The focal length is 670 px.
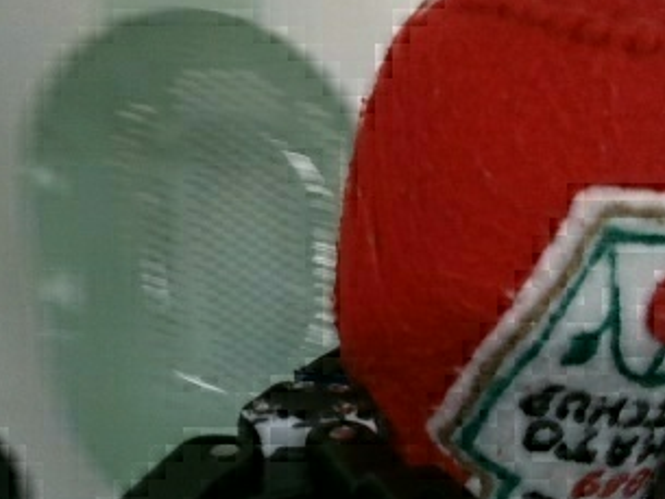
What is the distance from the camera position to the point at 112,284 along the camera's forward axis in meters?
0.367

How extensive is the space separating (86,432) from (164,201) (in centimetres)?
13.0

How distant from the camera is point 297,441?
0.359 ft

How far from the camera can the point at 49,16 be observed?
0.369m

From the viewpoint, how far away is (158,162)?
372 millimetres

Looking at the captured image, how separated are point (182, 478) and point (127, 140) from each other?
1.000 ft

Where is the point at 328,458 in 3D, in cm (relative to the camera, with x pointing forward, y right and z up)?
(10.2, -0.1, -3.2)

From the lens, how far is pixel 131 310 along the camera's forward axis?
0.367 m

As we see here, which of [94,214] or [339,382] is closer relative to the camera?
[339,382]

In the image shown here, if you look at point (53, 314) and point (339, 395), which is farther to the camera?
point (53, 314)

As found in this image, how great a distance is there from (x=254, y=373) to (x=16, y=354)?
0.411 feet

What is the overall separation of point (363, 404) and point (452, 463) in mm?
20

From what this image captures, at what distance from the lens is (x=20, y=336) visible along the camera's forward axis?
361 millimetres

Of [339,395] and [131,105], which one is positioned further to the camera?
[131,105]

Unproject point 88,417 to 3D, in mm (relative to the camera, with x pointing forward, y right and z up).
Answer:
(361, -130, -89)

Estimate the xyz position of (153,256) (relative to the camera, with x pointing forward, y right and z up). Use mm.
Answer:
(369, -98, -4)

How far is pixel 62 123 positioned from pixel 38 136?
0.014m

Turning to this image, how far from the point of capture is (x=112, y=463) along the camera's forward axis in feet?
1.176

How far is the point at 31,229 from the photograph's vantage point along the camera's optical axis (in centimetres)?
36.4

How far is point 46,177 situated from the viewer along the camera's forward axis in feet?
1.202

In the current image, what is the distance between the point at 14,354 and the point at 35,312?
24 millimetres
